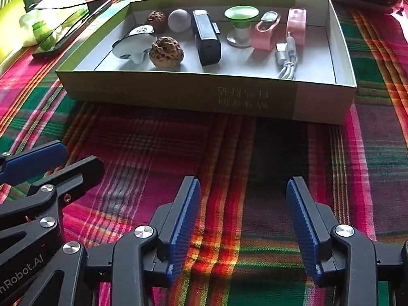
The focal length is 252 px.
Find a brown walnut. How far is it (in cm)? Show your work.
Pixel: (166, 53)
Endpoints: (154, 66), (178, 42)
Span in the image = sqrt((178 - 154)^2 + (66 - 42)^2) = 34 px
Real span ≈ 2.9 cm
Depth = focal length * real span / span in the image = 252 * 2.9 / 34 = 21.5 cm
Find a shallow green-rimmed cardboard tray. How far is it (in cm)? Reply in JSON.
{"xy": [202, 91], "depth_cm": 16.5}
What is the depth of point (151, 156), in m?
0.161
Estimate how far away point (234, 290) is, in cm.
10.3
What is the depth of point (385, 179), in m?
0.138
